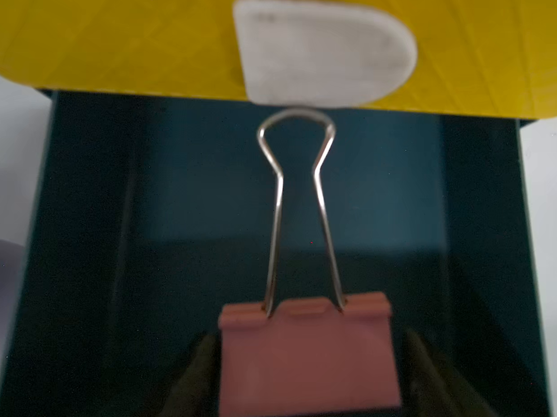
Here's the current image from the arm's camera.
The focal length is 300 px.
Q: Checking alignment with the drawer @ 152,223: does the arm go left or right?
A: For the drawer, it's left.
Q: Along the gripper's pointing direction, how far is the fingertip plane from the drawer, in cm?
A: Approx. 6.7 centimeters.
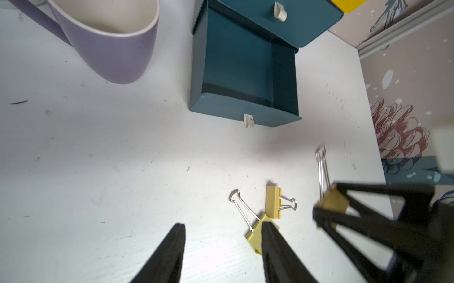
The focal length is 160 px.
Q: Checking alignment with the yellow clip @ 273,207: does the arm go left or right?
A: For the yellow clip @ 273,207, it's right.
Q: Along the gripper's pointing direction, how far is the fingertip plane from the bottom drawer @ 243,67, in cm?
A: Approx. 28.8 centimeters.
